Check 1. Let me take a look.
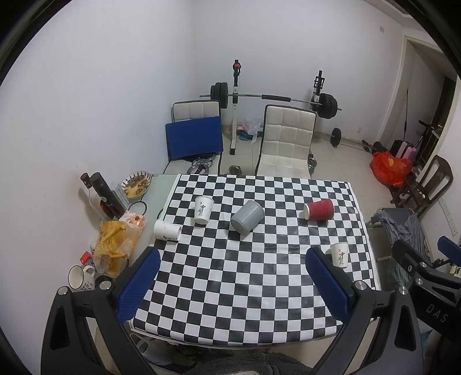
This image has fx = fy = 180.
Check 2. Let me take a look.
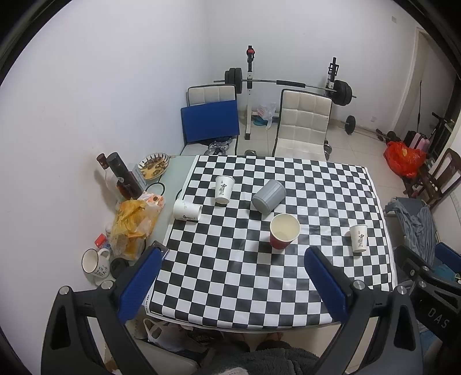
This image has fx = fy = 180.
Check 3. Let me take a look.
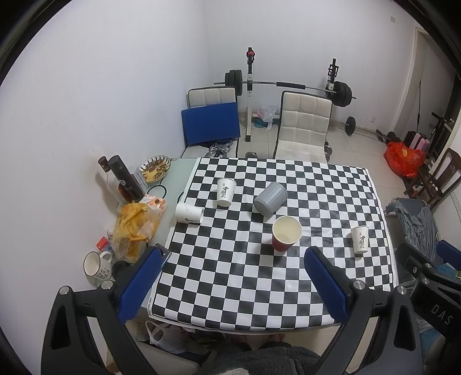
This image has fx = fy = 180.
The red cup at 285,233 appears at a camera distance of 19 inches.
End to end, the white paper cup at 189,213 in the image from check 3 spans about 4 inches.
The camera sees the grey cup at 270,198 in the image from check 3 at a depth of 23 inches.
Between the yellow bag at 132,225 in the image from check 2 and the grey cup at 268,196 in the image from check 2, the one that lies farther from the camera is the grey cup.
